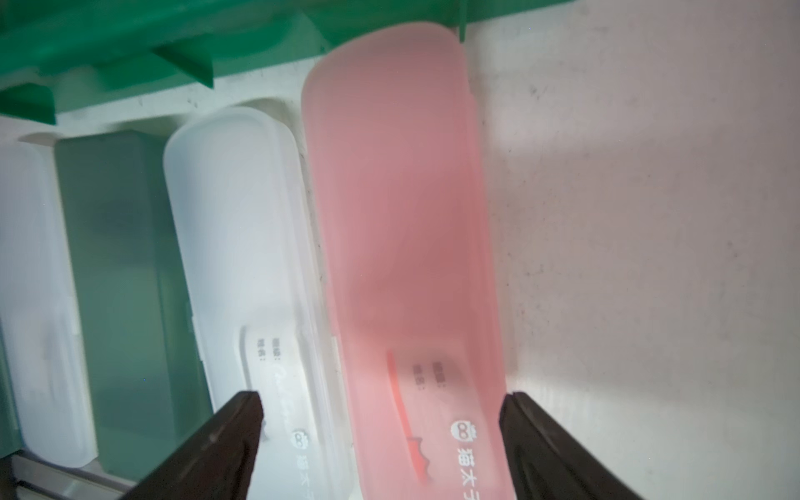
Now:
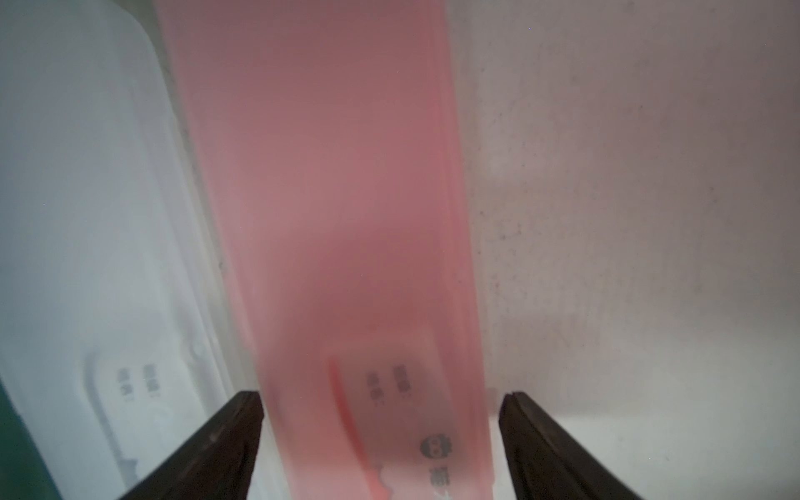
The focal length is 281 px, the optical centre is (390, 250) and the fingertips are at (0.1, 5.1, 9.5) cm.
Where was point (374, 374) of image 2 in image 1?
[419, 366]
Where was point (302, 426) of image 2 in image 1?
[365, 397]
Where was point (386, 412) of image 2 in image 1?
[426, 396]
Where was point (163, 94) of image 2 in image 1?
[298, 169]
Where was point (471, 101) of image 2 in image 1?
[501, 172]
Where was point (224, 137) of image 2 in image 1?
[331, 197]
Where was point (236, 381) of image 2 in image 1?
[325, 358]
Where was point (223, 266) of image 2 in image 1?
[323, 279]
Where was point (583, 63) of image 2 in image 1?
[593, 143]
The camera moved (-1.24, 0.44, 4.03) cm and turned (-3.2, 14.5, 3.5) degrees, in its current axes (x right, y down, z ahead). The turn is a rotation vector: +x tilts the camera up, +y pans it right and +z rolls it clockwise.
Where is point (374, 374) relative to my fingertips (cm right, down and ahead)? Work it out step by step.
Match in image 1: (419, 366)
Lens distortion: small
Without the rotation = (419, 366) rotated by (3.2, -14.5, -3.5) degrees = (354, 349)
Disparity in y = 349 - 374 = -25 px
Pixels from centre = 349 - 250 = 99 px
Depth = (focal length · move down - pixels from centre · move ahead) / disparity = (281 · 0.44 - 99 · 4.03) / (-25) = (123.64 - 398.97) / (-25) = -275.33 / (-25) = 11.0 cm
Right of the camera ≈ -0.6 cm
Down from the camera ≈ 4.6 cm
From the fingertips = (right, down, depth) - fingertips = (-0.6, 4.6, 11.0) - (0.1, 5.1, 9.5) = (-0.7, -0.5, 1.5) cm
Is that point where the fingertips would close? no
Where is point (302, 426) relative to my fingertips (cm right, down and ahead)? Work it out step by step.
Match in image 1: (365, 397)
Lens distortion: small
Without the rotation = (365, 397) rotated by (3.2, -14.5, -3.5) degrees = (301, 388)
Disparity in y = 388 - 426 = -38 px
Pixels from centre = 388 - 250 = 138 px
Depth = (focal length · move down - pixels from centre · move ahead) / disparity = (281 · 0.44 - 138 · 4.03) / (-38) = (123.64 - 556.14) / (-38) = -432.5 / (-38) = 11.4 cm
Right of the camera ≈ -3.6 cm
Down from the camera ≈ 6.7 cm
From the fingertips = (right, down, depth) - fingertips = (-3.6, 6.7, 11.4) - (0.1, 5.1, 9.5) = (-3.7, 1.6, 1.9) cm
Is that point where the fingertips would close? no
